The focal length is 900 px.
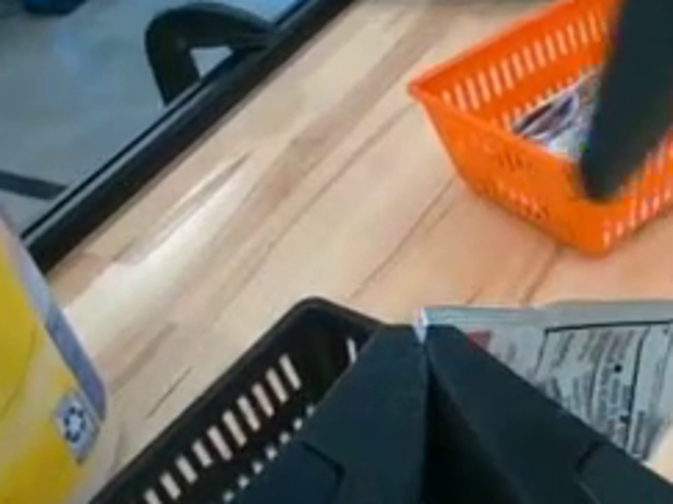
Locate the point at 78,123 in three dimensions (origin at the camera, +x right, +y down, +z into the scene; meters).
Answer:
(-0.770, -0.387, 2.672)

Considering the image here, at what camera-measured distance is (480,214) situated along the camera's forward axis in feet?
1.395

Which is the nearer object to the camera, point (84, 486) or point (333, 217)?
point (84, 486)

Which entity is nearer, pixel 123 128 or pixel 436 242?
pixel 436 242

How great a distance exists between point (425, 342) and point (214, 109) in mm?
482

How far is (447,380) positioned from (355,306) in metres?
0.309

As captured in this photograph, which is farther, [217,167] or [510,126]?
[217,167]

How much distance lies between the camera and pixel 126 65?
2.915 metres

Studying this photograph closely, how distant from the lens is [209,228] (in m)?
0.476

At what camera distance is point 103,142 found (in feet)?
8.286

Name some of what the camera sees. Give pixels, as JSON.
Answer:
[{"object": "small squarish white packet", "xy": [582, 375]}]

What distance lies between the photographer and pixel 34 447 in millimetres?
312

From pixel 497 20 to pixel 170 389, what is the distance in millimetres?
336

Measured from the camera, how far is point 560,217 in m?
0.378

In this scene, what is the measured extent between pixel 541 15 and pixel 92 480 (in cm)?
30.0

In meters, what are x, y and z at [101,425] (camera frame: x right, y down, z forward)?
(-0.090, 0.066, 0.345)

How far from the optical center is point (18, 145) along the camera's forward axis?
2675mm

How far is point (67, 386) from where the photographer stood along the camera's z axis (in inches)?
12.83
